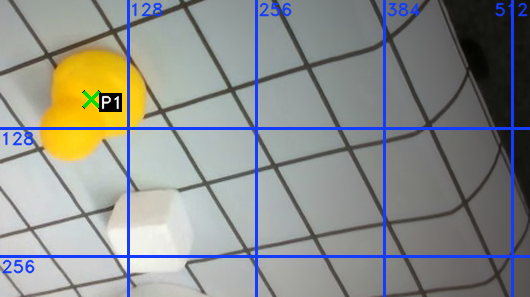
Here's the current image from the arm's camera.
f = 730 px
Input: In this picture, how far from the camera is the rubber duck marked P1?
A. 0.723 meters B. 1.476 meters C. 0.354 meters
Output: C
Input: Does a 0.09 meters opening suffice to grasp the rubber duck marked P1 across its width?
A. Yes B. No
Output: A
